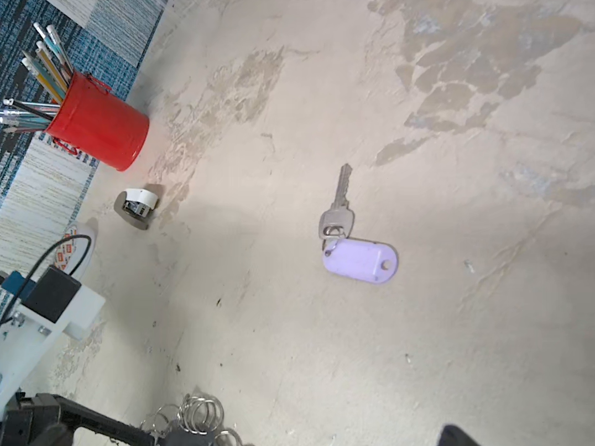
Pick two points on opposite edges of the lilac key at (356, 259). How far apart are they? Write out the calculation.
Real size ≈ 4.7 cm
Opposite edges: (324, 254), (396, 266)
Apparent size = sqrt((396 - 324)^2 + (266 - 254)^2) = 73 px
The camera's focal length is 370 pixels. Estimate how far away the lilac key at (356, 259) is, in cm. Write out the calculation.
Depth = focal length * real size / apparent size = 370 * 4.7 / 73 = 23.8 cm
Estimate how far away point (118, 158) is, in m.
0.55
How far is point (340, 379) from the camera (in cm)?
21.5
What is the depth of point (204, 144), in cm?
42.1
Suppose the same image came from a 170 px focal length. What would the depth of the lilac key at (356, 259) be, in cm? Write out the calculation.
Depth = focal length * real size / apparent size = 170 * 4.7 / 73 = 10.9 cm
